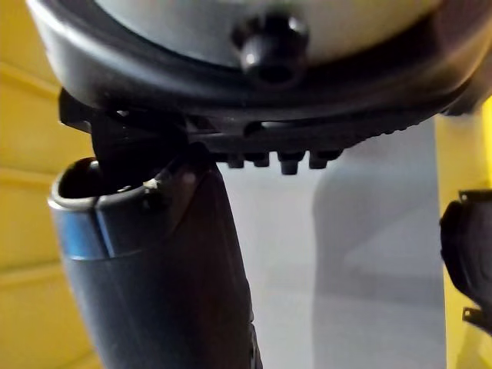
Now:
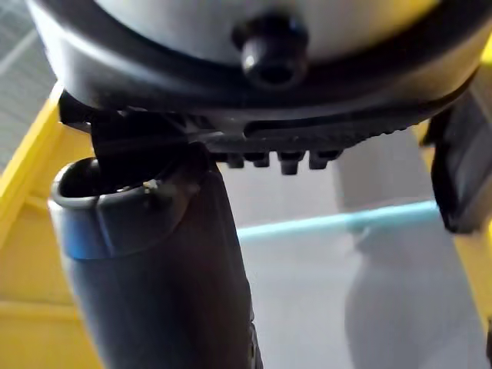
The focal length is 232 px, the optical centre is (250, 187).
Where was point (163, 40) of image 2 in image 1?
moved
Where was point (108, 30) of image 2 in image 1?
on the gripper
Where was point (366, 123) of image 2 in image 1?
on the gripper
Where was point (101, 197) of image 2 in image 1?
on the gripper
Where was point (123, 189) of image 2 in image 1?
on the gripper
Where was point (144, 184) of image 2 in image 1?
on the gripper
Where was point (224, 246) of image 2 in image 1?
on the gripper
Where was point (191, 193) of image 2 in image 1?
on the gripper
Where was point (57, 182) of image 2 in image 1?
on the gripper
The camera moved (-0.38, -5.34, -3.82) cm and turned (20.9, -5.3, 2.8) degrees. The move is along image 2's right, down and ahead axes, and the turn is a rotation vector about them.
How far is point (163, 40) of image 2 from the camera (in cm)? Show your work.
In image 1: it moved, so can't triangulate
Depth by eye ~ 5.6 cm
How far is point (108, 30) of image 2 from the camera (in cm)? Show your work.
In image 1: it moves with the camera, so can't triangulate
Depth by eye ~ 5.1 cm
